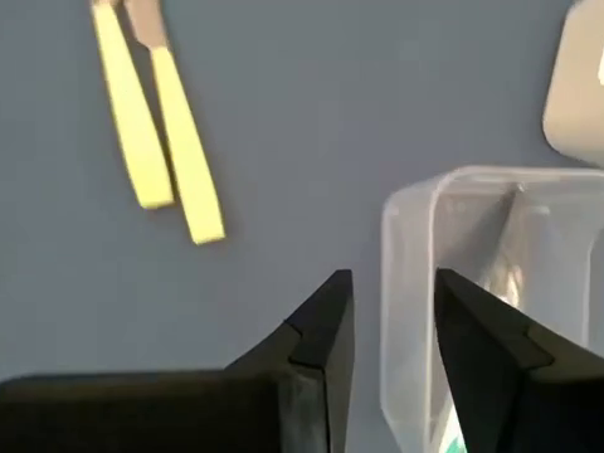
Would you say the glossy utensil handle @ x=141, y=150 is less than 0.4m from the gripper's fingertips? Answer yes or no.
yes
